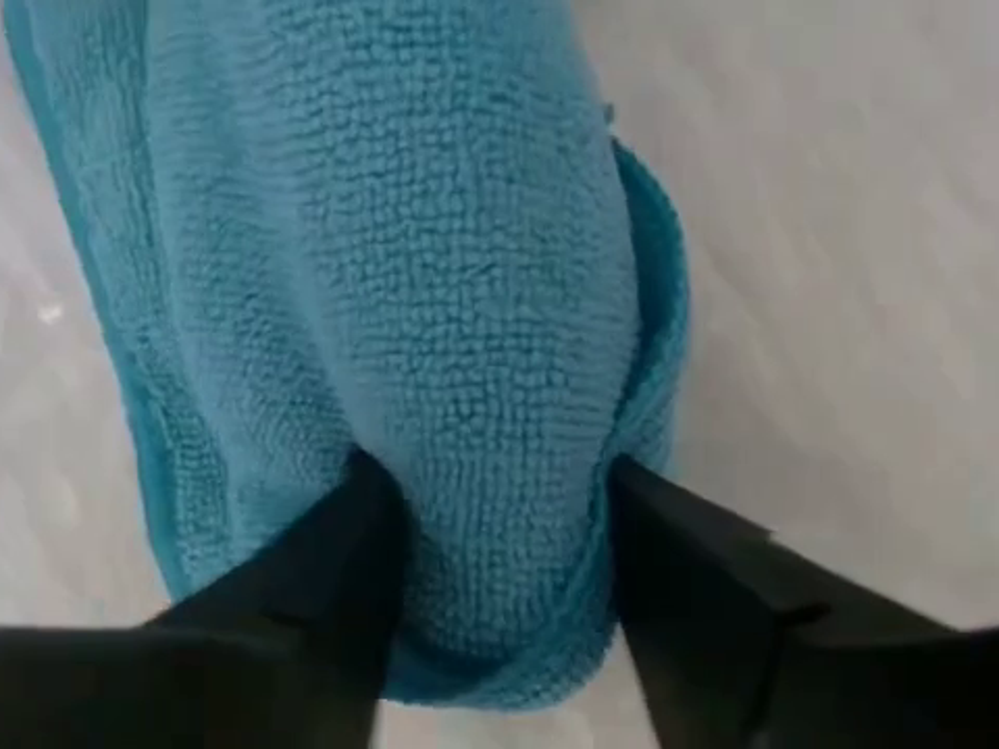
Input: Which way, up or down in its own camera frame, should the end effector shift to point directly at the towel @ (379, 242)?
Output: Move the hand up.
Input: Is the towel left or right of the gripper, and by how much?
Output: I'd say 1.8 centimetres left.
Input: what depth is the towel at
Output: That's 8.6 centimetres.
